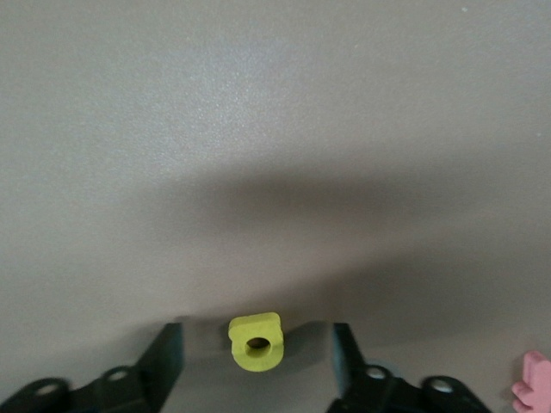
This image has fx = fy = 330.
### depth from camera for the point at (489, 233)
(Unit: cm)
Around 15.4 cm.

### How far is the point at (223, 393) from where the picture was taken? (Unit: cm)
I'd estimate 16.5 cm.

### Can you tell how far the point at (195, 24) is from the camera? (Unit: cm)
Roughly 13.5 cm.

### Please estimate how far the point at (270, 343) lies from the point at (212, 341). (Unit: cm)
About 2.9 cm apart.

### From this vantage point, how far off is the point at (270, 343)? (Unit: cm)
About 15.3 cm from the camera.

### Would you say the point at (195, 88) sits under 30 cm away from the camera?
Yes

### Estimate the camera's range to the point at (212, 341). (Unit: cm)
Roughly 16.0 cm.

### I want to know how far the point at (102, 212) is from the camera. (Unit: cm)
The camera is 14.8 cm from the point at (102, 212).

